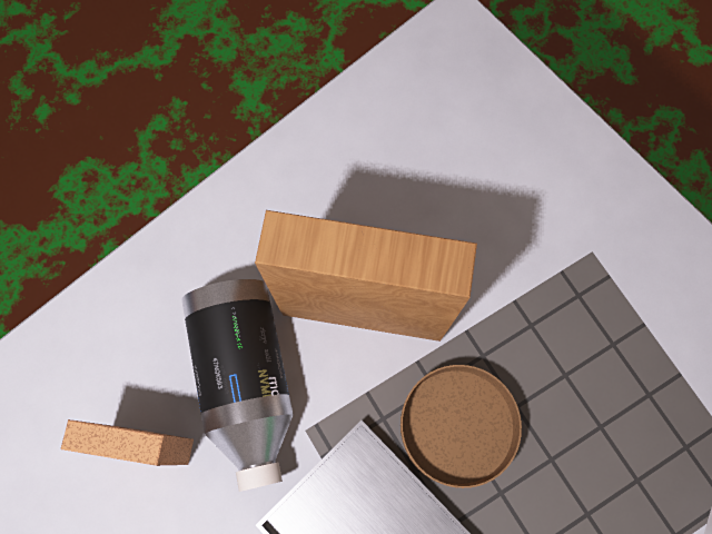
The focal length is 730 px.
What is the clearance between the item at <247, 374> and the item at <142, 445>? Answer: 15 mm
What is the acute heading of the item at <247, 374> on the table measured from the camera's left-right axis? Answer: 77°
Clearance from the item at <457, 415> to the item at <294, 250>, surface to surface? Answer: 22 mm
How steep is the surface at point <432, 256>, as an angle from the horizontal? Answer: 0°
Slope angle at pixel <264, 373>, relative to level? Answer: 39°
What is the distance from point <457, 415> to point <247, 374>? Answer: 158 mm
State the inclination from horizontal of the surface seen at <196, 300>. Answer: 34°
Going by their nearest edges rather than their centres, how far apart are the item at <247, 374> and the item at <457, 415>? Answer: 76 mm
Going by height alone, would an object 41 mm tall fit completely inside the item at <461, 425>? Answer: No
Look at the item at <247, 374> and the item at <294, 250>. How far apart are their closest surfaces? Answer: 5 mm
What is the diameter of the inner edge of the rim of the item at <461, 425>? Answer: 82 mm
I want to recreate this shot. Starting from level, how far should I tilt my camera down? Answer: 75°
